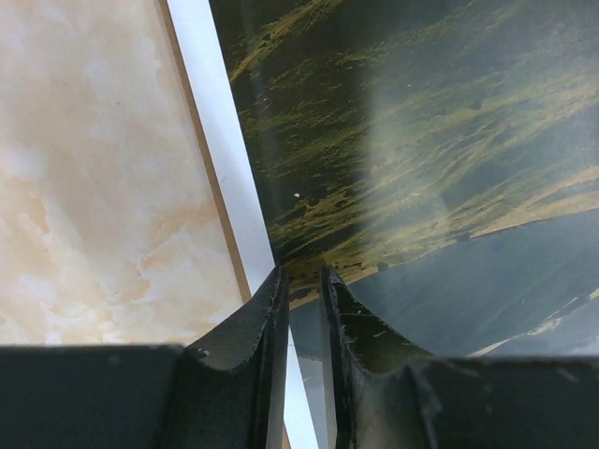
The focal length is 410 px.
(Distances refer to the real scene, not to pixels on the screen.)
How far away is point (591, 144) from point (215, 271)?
139 millimetres

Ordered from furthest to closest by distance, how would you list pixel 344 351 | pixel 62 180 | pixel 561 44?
pixel 62 180, pixel 561 44, pixel 344 351

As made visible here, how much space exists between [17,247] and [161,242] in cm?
5.9

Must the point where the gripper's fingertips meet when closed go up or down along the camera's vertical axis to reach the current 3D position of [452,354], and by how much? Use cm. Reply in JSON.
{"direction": "down", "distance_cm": 3.3}

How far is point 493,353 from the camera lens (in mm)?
159

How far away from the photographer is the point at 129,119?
0.458 feet

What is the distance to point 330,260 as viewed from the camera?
151 mm

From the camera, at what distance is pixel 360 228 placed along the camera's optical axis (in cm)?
14.7

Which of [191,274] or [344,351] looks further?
[191,274]

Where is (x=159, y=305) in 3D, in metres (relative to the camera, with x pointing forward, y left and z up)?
(0.164, 0.057, -0.033)

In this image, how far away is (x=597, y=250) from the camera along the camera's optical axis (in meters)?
0.143

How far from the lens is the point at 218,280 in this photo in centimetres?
15.8

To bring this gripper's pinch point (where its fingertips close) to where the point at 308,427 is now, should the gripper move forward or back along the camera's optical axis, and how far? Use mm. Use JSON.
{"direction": "forward", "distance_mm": 31}

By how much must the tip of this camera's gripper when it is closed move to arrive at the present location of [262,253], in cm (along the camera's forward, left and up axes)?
(0.4, 1.6, 0.9)

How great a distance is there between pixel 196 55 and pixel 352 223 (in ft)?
0.252

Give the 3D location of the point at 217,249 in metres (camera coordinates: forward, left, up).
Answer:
(0.154, 0.031, -0.009)

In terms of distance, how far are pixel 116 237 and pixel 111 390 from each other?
0.446 feet

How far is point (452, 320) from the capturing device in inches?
6.15

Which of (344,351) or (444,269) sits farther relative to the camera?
(444,269)

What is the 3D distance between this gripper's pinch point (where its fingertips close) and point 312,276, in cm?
0.6

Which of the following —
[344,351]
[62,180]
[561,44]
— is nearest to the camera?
[344,351]

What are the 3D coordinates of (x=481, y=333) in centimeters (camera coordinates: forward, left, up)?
(15.8, -7.2, -4.3)

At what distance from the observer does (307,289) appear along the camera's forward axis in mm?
156

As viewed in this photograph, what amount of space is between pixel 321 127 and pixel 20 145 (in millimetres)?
108

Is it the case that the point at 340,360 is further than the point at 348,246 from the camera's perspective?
No

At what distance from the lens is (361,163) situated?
0.139m

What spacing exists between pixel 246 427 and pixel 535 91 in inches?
5.12
